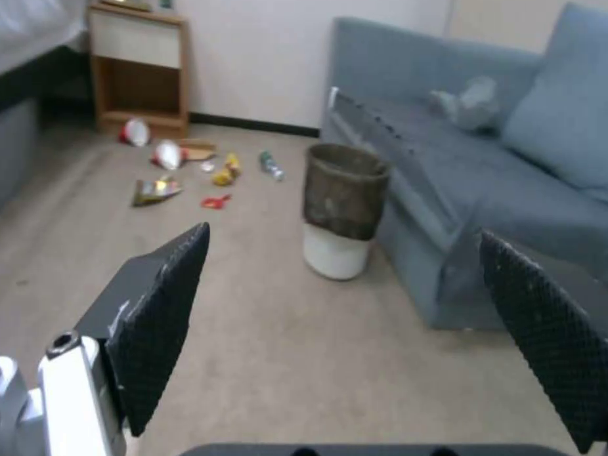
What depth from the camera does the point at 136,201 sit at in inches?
42.58

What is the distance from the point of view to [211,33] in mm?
1774

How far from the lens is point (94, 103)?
1.693 m

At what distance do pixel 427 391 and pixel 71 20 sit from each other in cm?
147.5

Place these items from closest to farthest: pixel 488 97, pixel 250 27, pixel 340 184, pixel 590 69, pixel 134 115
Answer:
pixel 340 184 → pixel 590 69 → pixel 488 97 → pixel 134 115 → pixel 250 27

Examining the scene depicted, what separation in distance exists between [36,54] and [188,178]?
0.551 m

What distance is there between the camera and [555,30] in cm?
118.3

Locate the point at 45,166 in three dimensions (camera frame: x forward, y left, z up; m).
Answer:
(1.178, 0.955, 0.169)

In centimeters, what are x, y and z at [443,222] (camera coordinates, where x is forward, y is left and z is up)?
(77.6, -33.8, 0.9)

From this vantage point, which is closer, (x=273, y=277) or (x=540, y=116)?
(x=273, y=277)

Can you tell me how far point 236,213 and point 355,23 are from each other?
113.5cm

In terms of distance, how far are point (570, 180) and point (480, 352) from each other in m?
0.557

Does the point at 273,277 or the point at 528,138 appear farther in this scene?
the point at 528,138

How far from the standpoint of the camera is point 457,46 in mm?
1666

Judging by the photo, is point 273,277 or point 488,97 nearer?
point 273,277

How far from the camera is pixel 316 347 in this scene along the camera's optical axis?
743 millimetres

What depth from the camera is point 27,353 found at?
0.608 meters

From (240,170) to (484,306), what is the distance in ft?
3.458

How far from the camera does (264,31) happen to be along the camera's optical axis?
5.979ft

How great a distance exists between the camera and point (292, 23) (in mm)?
1837

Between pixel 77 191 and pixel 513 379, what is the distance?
1367 millimetres

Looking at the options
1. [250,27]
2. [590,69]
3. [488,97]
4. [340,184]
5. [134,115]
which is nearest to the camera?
[340,184]

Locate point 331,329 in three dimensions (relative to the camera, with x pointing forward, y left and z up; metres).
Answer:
(0.801, -0.070, -0.189)
